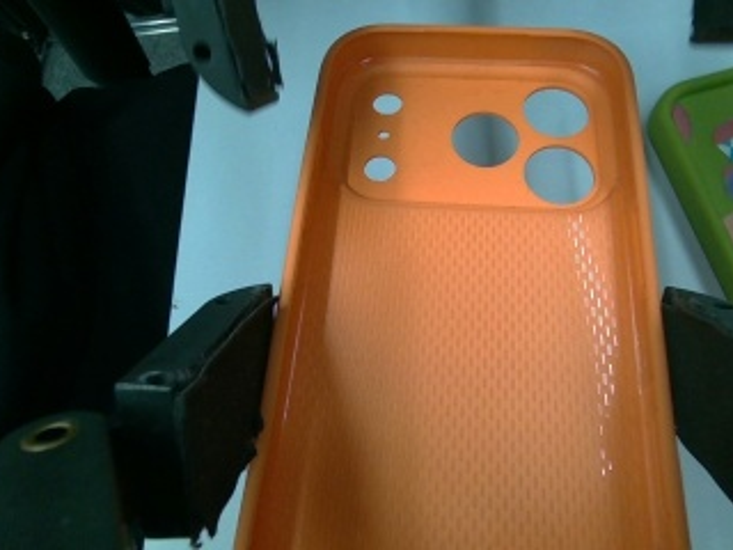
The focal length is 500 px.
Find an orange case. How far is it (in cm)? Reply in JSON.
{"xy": [470, 431], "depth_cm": 8.5}
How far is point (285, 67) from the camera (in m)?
0.22
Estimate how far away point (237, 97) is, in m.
0.09
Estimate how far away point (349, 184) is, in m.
0.10
